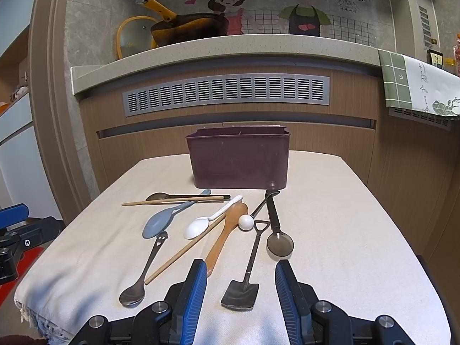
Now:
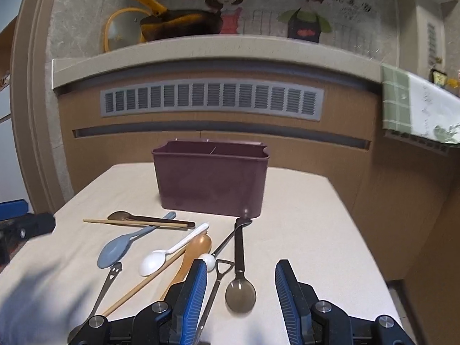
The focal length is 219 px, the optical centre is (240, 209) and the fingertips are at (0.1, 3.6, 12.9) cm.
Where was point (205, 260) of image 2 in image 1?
[245, 220]
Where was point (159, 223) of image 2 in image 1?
[197, 198]
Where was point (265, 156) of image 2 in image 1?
[286, 133]
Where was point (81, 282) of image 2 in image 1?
[129, 252]
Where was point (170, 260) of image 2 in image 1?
[213, 225]
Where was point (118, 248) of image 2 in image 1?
[162, 221]
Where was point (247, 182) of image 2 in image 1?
[270, 163]
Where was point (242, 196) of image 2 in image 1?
[267, 174]
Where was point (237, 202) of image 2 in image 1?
[264, 178]
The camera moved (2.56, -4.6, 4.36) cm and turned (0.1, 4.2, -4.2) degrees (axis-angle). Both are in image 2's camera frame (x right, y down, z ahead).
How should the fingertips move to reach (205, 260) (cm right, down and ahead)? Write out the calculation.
Match in image 1: (245, 220)
Lens distortion: small
Corrected for the turn = (245, 220) rotated by (-0.1, -4.2, 4.2) degrees = (228, 220)
Disparity in y = 220 − 260 = -40 px
Pixels from centre = 220 − 209 = 11 px
Depth = (focal length × move down − pixels from centre × move ahead) ÷ disparity = (219 × (-4.6) − 11 × 4.36) ÷ (-40) = (-1007.4 − 47.96) ÷ (-40) = -1055.36 ÷ (-40) = 26.4 cm
Right of the camera = (x − centre x) × depth ÷ focal length = (205 − 240) × 26.4 ÷ 219 = -4.2 cm
Down from the camera = (y − centre y) × depth ÷ focal length = (260 − 209) × 26.4 ÷ 219 = 6.1 cm
Offset = (right, down, depth) − fingertips = (-4.2, 6.1, 26.4) − (0.1, 3.6, 12.9) = (-4.3, 2.5, 13.5) cm
Between the fingers? no
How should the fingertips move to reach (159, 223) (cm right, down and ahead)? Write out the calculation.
Match in image 1: (197, 198)
Lens distortion: small
Corrected for the turn = (197, 198) rotated by (-0.1, -4.2, 4.2) degrees = (181, 194)
Disparity in y = 194 − 223 = -29 px
Pixels from centre = 194 − 209 = -15 px
Depth = (focal length × move down − pixels from centre × move ahead) ÷ disparity = (219 × (-4.6) − (-15) × 4.36) ÷ (-29) = (-1007.4 − (-65.4)) ÷ (-29) = -942 ÷ (-29) = 32.5 cm
Right of the camera ≈ -12.7 cm
Down from the camera ≈ 2.3 cm
Offset = (right, down, depth) − fingertips = (-12.7, 2.3, 32.5) − (0.1, 3.6, 12.9) = (-12.8, -1.3, 19.6) cm
Between the fingers? no
